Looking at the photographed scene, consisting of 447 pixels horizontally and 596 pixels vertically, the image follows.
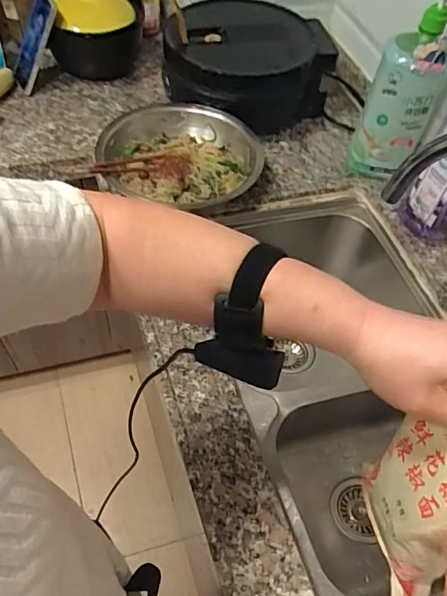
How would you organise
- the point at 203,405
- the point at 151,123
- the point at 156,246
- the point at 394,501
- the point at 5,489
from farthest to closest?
the point at 151,123 > the point at 203,405 > the point at 394,501 > the point at 156,246 > the point at 5,489

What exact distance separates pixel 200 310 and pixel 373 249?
72.2 cm

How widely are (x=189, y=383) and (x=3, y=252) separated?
0.401 metres

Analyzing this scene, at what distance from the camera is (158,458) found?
4.191 ft

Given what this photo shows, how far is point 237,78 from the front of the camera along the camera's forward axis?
36.48 inches

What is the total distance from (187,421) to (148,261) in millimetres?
317

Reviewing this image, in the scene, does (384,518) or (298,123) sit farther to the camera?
(298,123)

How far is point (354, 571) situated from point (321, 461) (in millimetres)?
179

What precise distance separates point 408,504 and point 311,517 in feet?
1.286

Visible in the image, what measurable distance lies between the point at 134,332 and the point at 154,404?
28.4cm

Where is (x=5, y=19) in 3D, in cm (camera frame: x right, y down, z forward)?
(-49.8, -60.1, 115.6)

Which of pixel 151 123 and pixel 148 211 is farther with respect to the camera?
pixel 151 123

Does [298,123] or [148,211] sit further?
[298,123]

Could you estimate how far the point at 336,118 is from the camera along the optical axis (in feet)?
3.615

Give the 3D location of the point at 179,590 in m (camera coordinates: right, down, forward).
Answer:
(-0.120, 0.813, 1.108)

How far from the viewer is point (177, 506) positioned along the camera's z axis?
1.215m

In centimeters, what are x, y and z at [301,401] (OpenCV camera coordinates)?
(11.5, 16.0, 66.6)

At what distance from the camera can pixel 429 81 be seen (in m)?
0.835

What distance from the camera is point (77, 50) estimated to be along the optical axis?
3.604ft

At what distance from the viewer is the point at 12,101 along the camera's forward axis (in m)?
1.037

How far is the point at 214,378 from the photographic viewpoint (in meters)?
0.627

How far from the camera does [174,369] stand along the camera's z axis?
637 millimetres

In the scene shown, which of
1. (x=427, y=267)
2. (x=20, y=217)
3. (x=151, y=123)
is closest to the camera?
(x=20, y=217)
